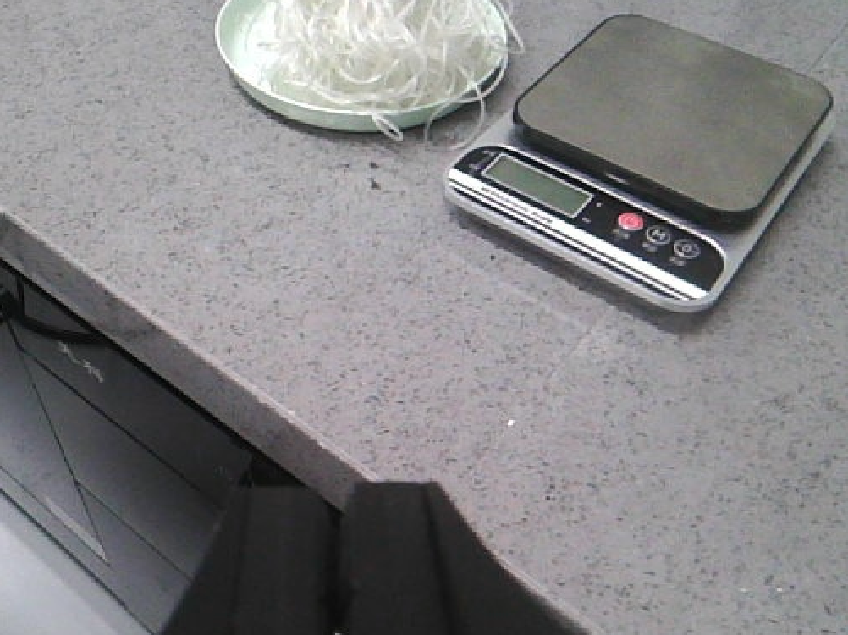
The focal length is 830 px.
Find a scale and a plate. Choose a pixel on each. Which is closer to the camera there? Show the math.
Scale: pixel (650, 156), depth ≈ 42.8 cm
Plate: pixel (244, 21), depth ≈ 55.3 cm
Comparison: 42.8 < 55.3
Closer to the camera: scale
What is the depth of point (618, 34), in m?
0.50
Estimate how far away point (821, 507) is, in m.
0.34
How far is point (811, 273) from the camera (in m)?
0.42
